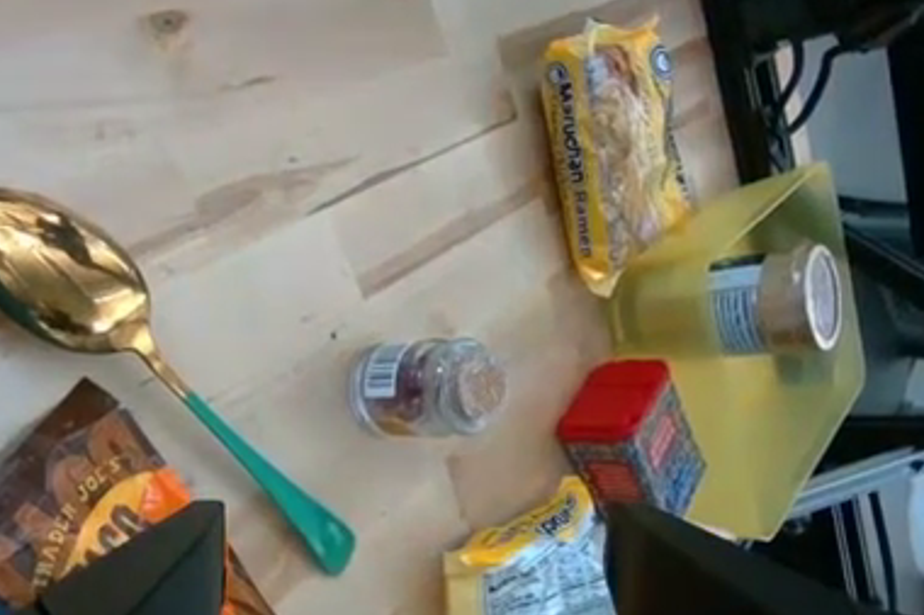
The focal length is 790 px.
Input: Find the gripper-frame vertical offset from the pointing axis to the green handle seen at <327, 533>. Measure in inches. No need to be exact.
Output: down by 4
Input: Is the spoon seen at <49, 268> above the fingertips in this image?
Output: yes
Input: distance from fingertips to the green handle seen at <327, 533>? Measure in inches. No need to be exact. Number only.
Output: 8
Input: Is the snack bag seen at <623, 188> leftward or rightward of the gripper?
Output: right
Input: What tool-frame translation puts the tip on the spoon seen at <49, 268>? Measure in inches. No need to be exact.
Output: left by 4 / up by 0 / forward by 6
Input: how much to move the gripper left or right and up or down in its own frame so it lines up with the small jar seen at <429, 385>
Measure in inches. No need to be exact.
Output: right by 1 / down by 2
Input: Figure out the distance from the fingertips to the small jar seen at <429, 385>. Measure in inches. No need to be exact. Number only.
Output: 8
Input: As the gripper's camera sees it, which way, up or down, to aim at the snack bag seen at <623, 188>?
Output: up
